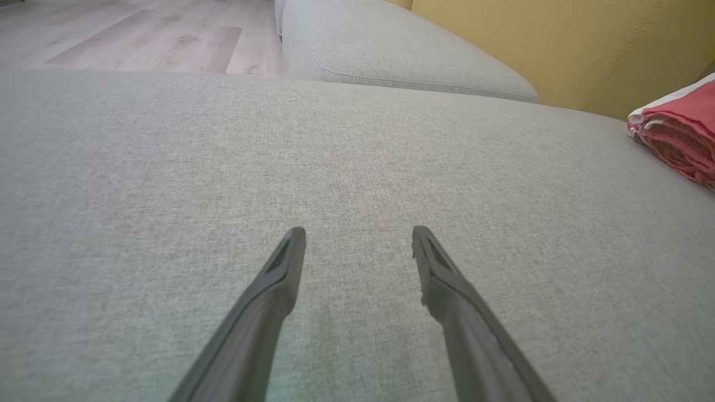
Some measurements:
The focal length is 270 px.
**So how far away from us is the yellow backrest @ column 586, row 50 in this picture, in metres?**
I'd estimate 0.56m.

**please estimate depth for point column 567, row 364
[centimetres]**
It's roughly 12cm from the lens.

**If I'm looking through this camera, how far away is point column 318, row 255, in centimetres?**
13cm or so.

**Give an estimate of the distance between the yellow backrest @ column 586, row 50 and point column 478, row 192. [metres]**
Around 0.66m.

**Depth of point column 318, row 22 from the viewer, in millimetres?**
681mm.

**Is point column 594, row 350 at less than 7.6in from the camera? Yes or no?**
yes

